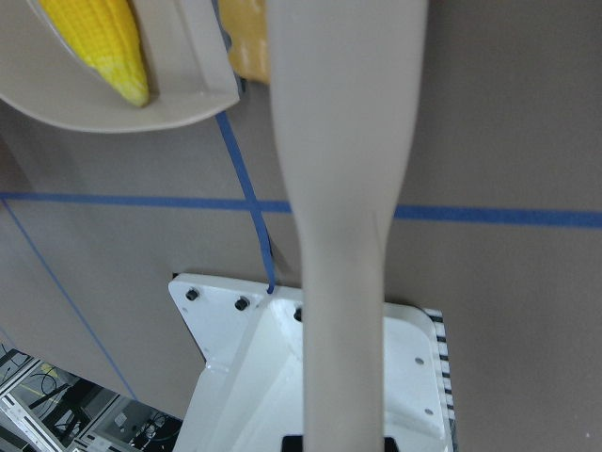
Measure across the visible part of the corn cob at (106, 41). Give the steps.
Real size ≈ 4.2 cm
Opposite edges: (81, 60), (135, 22)
Size in pixels = sqrt((135 - 81)^2 + (60 - 22)^2) = 66 px
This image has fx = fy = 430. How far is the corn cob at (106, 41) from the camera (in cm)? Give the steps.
Depth = focal length * real size / size in pixels = 430 * 4.2 / 66 = 27.4 cm
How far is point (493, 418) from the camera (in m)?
0.331
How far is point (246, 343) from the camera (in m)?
0.334
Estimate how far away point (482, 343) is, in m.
0.294
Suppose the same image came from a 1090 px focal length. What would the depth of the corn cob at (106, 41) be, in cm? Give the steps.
Depth = focal length * real size / size in pixels = 1090 * 4.2 / 66 = 69.4 cm
